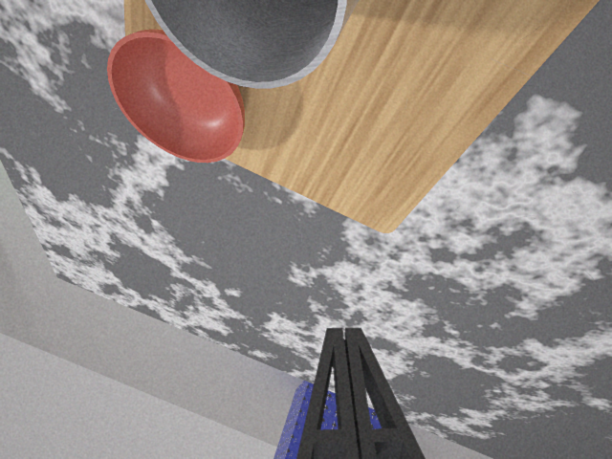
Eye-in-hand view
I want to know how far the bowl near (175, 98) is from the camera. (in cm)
30.7 cm.
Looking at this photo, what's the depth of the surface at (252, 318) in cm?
56.1 cm.
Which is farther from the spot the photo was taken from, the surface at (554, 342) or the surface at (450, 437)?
The surface at (450, 437).
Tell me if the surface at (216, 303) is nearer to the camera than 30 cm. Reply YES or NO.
NO.
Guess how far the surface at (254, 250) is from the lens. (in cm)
43.4 cm.
